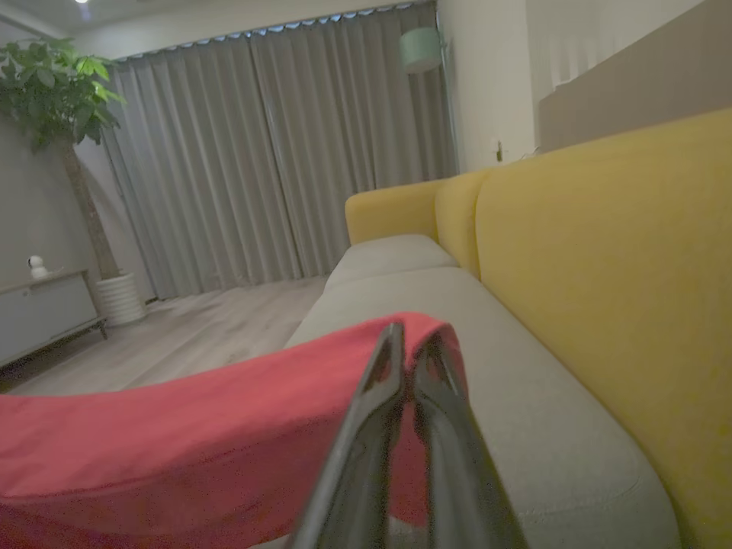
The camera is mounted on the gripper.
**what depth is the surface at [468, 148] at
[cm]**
273.8 cm.

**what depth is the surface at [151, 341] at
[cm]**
242.2 cm.

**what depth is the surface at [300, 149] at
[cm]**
345.5 cm.

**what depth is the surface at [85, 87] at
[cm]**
272.7 cm.

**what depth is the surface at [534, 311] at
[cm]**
76.4 cm.

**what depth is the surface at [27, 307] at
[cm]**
217.4 cm.

